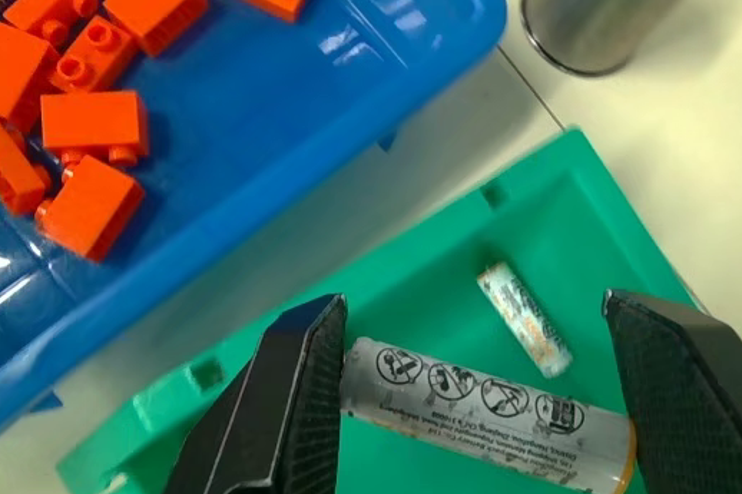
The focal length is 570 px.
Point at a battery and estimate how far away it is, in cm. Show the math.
Pixel: (487, 417)
Edge pixels: (342, 375), (633, 463)
Span in pixels = √((633 − 342)² + (463 − 375)²) = 304 px
Real span ≈ 5.1 cm
Distance from the camera = focal length × real span / span in pixels = 570 × 5.1 / 304 = 9.6 cm
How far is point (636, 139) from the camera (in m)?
0.257
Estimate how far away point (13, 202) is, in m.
0.189
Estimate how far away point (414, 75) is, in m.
0.181
